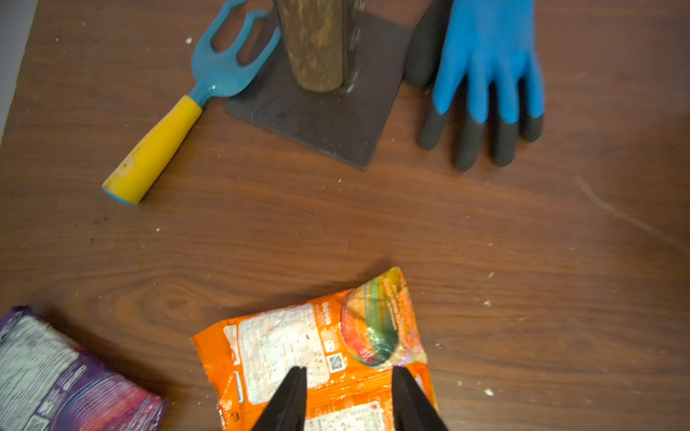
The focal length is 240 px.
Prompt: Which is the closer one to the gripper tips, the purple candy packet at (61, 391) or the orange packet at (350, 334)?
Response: the orange packet

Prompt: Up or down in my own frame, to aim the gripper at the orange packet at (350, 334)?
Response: down

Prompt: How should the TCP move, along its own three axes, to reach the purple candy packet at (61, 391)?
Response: 21.3 cm left / 9.0 cm down / 4.9 cm forward

